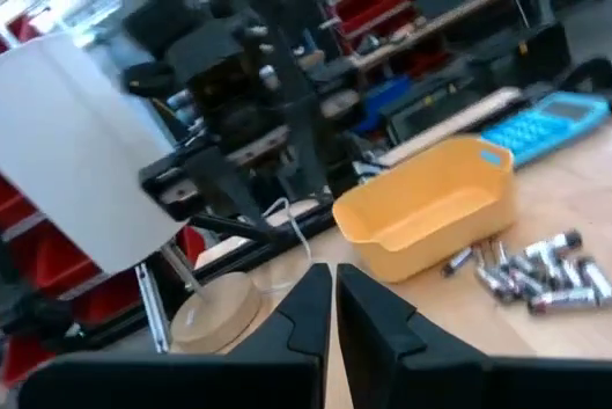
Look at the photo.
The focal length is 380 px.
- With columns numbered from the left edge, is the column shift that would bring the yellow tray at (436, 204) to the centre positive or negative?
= negative
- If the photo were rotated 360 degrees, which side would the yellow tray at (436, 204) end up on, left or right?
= right
